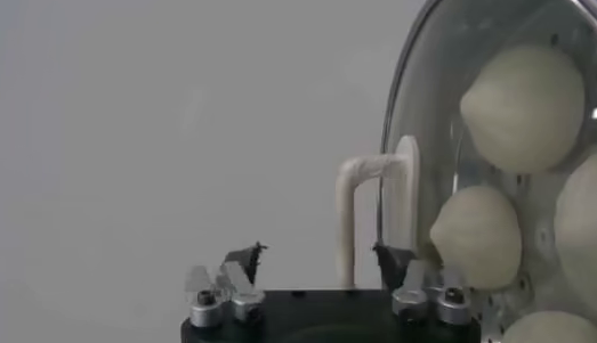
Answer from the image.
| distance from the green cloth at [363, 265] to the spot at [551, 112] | can't see any green cloth |
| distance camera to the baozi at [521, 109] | 236 mm |
